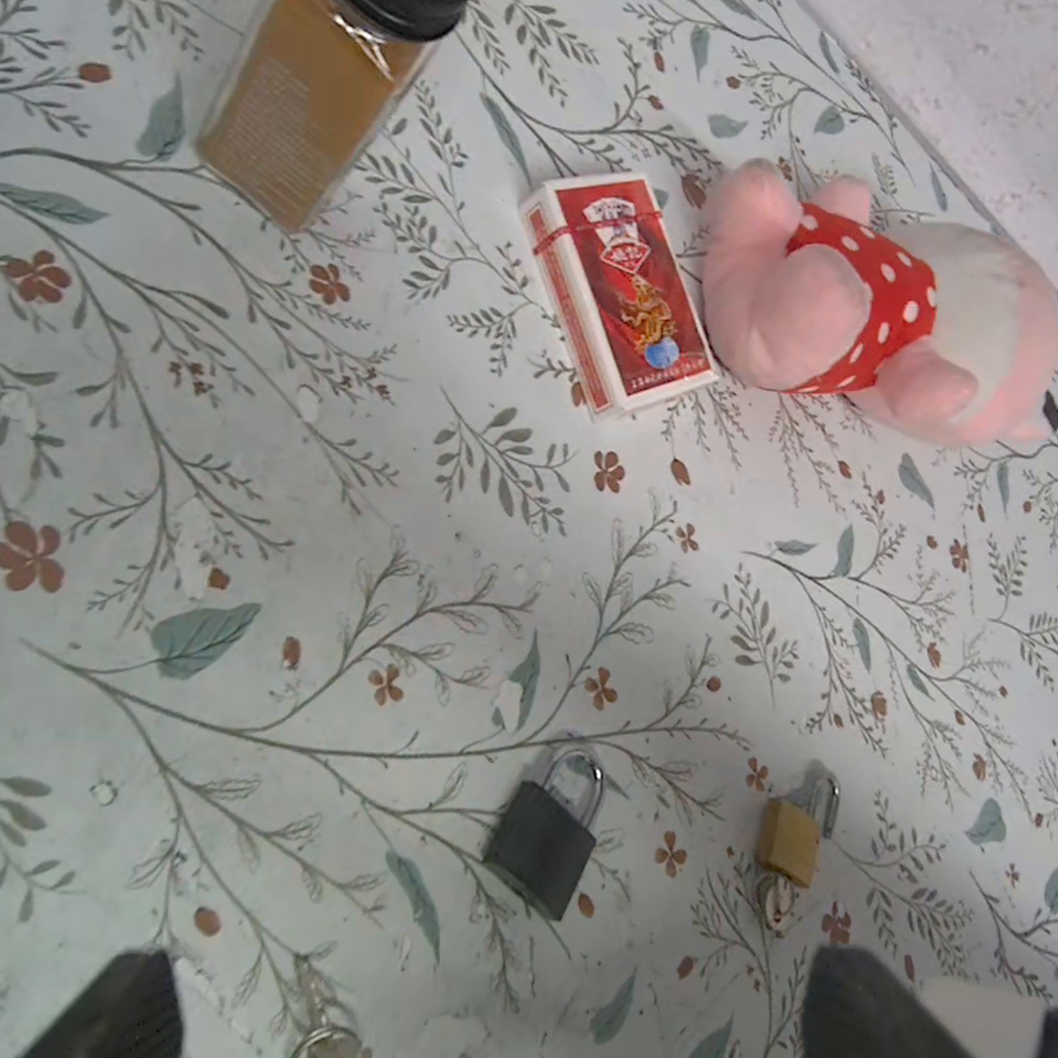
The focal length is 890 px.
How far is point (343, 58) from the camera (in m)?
0.235
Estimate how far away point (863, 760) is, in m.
0.399
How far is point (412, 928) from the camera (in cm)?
27.4
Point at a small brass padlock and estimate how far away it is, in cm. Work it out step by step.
Pixel: (796, 824)
Edge pixels: (764, 911), (816, 774)
Size in pixels = √((816 - 764)² + (911 - 774)²) = 147 px
Physical size ≈ 5.9 cm
Distance = focal length · physical size / size in pixels = 890 · 5.9 / 147 = 35.7 cm
